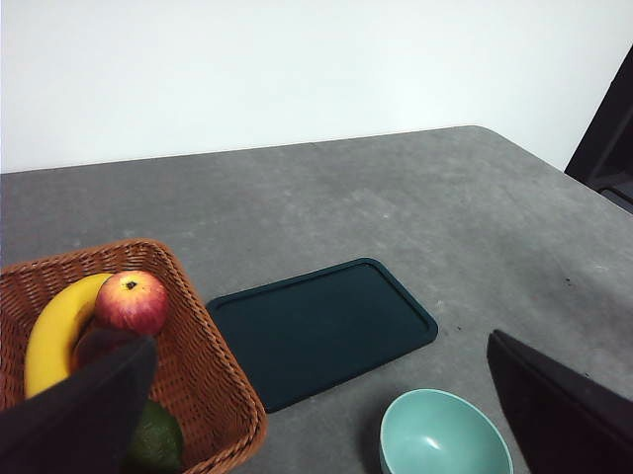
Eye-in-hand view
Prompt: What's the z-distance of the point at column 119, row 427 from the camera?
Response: 104 millimeters

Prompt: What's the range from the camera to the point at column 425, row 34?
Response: 938 millimeters

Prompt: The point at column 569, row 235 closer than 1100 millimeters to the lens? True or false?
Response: true

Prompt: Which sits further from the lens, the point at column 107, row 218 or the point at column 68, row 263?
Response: the point at column 107, row 218

